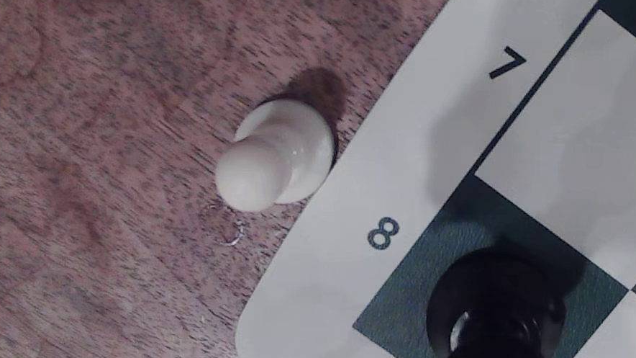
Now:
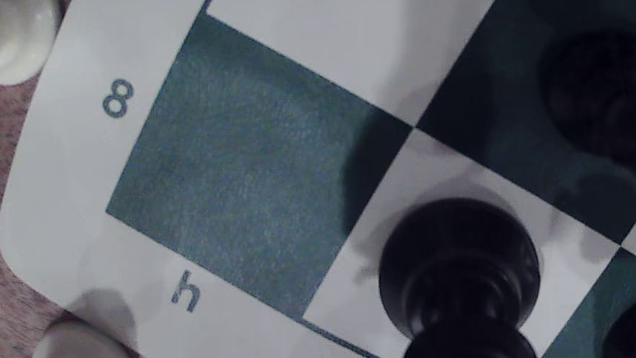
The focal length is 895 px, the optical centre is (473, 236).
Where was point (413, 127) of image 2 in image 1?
[629, 289]
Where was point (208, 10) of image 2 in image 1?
[476, 172]
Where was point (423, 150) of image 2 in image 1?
[633, 308]
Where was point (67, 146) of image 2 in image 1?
[325, 266]
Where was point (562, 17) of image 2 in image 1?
out of view
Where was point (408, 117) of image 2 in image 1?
[626, 281]
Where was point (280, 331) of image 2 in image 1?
out of view
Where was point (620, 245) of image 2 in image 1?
out of view
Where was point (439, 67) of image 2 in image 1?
out of view
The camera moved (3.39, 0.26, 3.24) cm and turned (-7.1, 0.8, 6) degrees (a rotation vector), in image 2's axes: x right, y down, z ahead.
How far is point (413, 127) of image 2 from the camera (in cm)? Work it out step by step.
In image 1: (629, 289)
Lens distortion: small
With the camera's turn undone = (629, 289) rotated by (7.1, -0.8, -6) degrees = (615, 162)
Disparity in x = 615 - 413 = 202 px
Pixels from centre = 615 - 473 = 142 px
Depth = (focal length * move right - pixels from centre * move ahead) / disparity = (895 * 3.39 - 142 * 3.24) / 202 = (3034.05 - 460.08) / 202 = 2573.97 / 202 = 12.7 cm
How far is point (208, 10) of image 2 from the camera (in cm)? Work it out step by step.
In image 1: (476, 172)
Lens distortion: too large to triangulate
Estimated depth ≈ 11.8 cm
